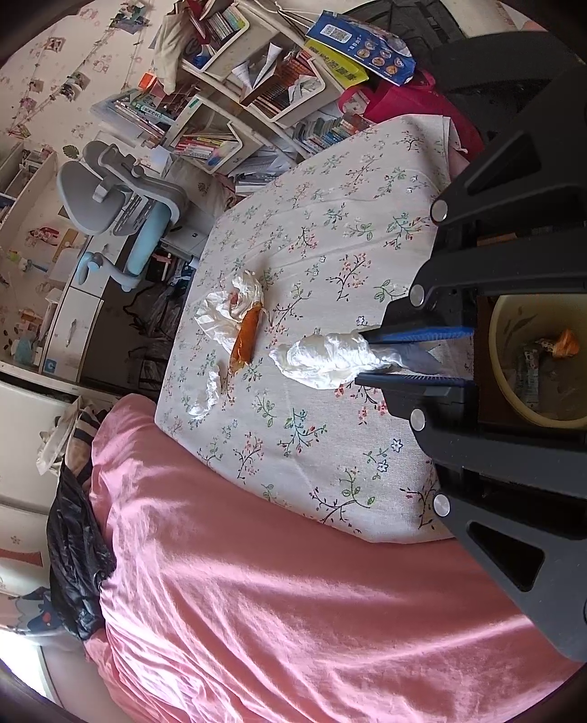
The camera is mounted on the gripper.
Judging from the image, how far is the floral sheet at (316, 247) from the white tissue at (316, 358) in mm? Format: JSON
{"answer_mm": 234}

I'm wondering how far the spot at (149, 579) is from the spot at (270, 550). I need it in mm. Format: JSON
{"answer_mm": 229}

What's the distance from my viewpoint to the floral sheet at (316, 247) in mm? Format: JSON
{"answer_mm": 304}

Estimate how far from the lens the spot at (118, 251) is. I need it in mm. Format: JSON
{"answer_mm": 1084}

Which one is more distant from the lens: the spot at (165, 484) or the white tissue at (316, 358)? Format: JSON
{"answer": "spot at (165, 484)"}

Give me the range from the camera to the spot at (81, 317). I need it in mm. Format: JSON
{"answer_mm": 973}

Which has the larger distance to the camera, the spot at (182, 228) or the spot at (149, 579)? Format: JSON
{"answer": "spot at (182, 228)"}

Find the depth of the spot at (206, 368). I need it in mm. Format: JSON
{"answer_mm": 402}

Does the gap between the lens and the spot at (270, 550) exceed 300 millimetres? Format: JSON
{"answer": false}

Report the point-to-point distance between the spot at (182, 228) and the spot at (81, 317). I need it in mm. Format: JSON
{"answer_mm": 646}

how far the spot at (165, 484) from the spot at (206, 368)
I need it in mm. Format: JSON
{"answer_mm": 180}

